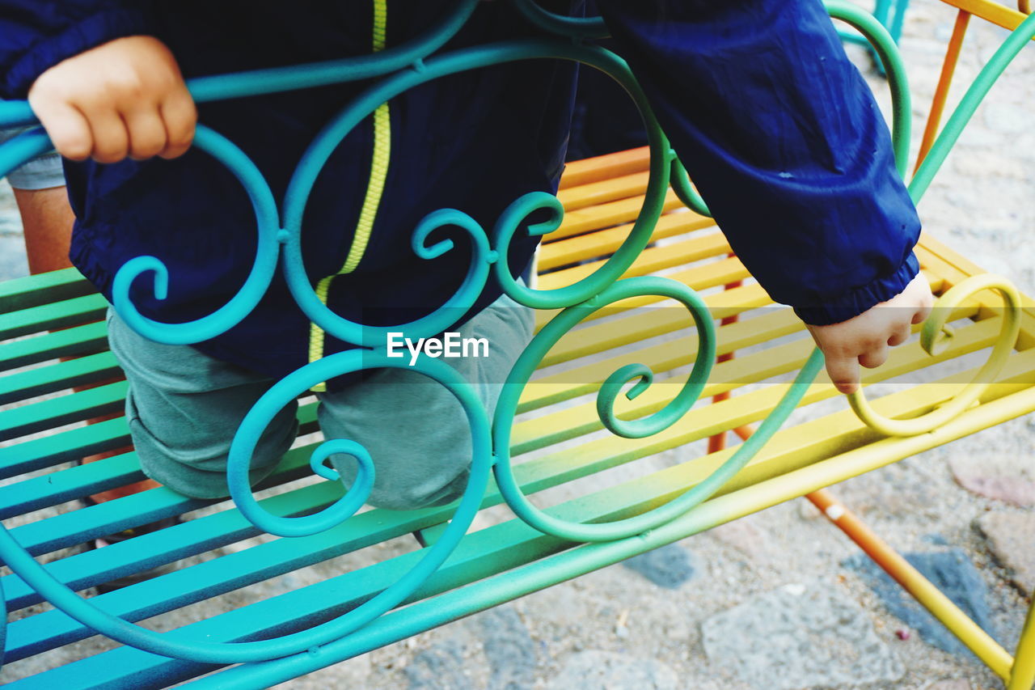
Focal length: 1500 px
In real life, the elastic sleeve cuff @ (x=860, y=296) is about 63 mm long.
A straight line from the scrolled metal swirl @ (x=513, y=213) to the elastic sleeve cuff @ (x=860, y=296) would be 178 mm long.
The longest visible dimension of the scrolled metal swirl @ (x=513, y=213) is 191 mm.
